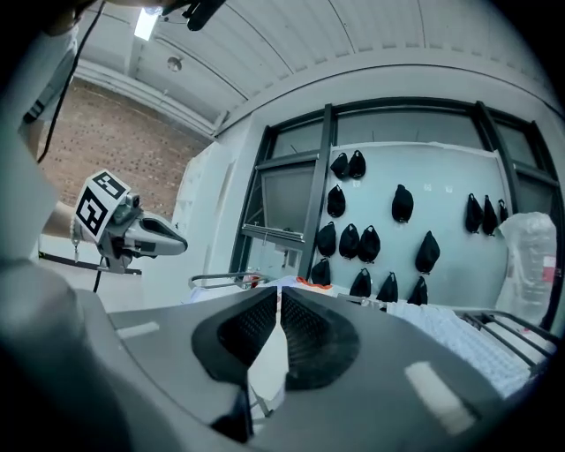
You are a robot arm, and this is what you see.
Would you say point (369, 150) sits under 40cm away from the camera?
no

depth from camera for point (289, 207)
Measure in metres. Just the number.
1.448

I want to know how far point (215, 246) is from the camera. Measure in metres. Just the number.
1.356

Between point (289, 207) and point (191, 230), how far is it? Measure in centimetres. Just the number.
103.0

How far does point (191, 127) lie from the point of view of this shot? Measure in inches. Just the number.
69.1

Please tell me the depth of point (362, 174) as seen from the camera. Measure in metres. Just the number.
0.951

